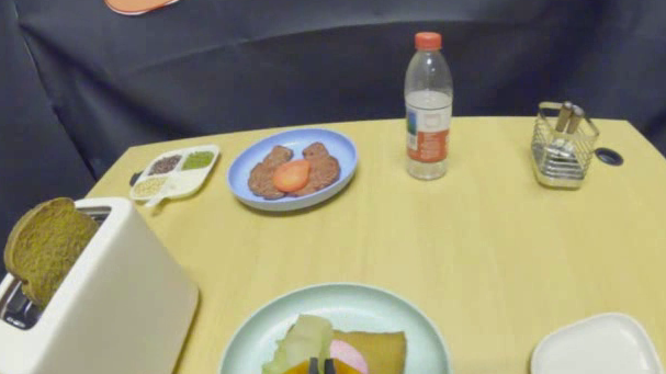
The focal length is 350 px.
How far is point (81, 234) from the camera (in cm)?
25.3
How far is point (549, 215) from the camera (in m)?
0.416
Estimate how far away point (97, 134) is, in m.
0.814
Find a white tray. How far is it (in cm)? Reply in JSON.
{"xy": [597, 369], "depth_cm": 22.6}
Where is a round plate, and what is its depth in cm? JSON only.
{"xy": [294, 138], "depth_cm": 62.6}
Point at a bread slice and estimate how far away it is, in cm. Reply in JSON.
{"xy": [51, 234], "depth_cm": 22.7}
